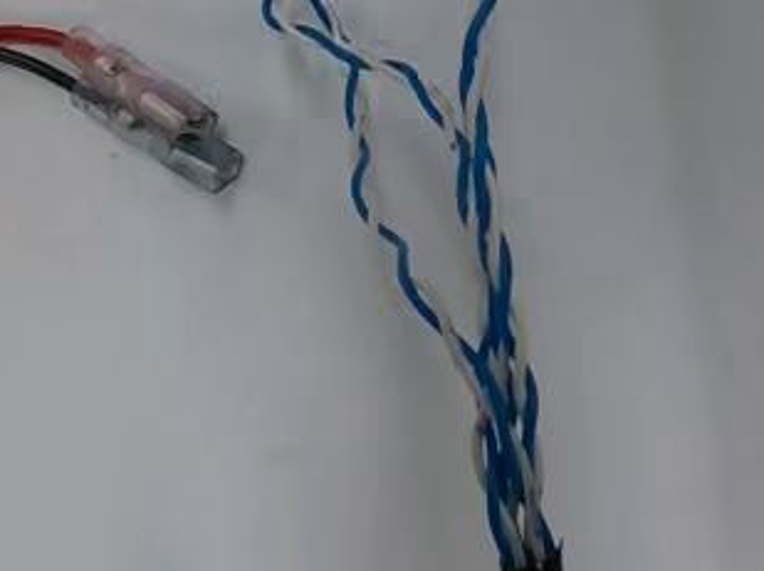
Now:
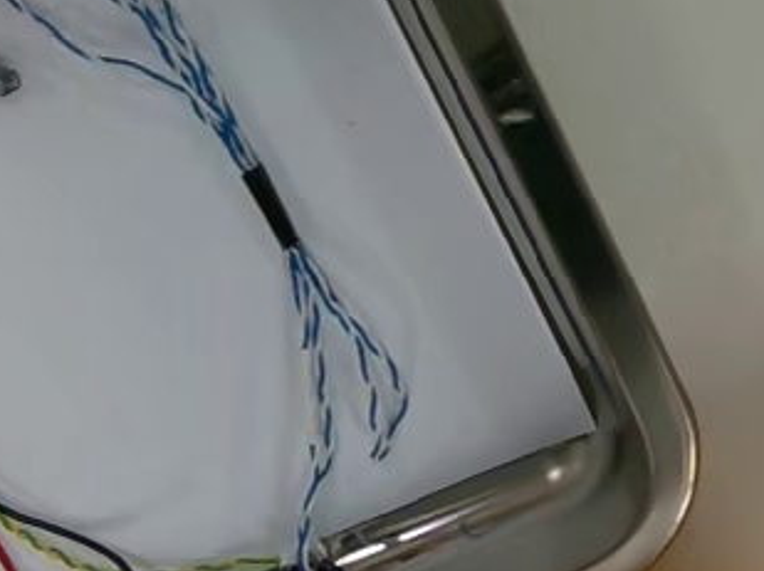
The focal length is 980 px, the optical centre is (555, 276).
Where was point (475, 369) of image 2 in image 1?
out of view
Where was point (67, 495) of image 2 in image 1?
out of view
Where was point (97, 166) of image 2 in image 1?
[314, 322]
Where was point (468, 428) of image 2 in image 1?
out of view
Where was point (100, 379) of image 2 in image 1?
out of view
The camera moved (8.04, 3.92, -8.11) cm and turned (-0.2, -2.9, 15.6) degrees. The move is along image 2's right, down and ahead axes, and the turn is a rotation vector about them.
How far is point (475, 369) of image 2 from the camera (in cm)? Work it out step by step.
Match in image 1: out of view, so can't triangulate
Estimated depth ≈ 23.9 cm
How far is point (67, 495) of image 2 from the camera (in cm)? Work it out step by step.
Match in image 1: out of view, so can't triangulate
Estimated depth ≈ 24.7 cm
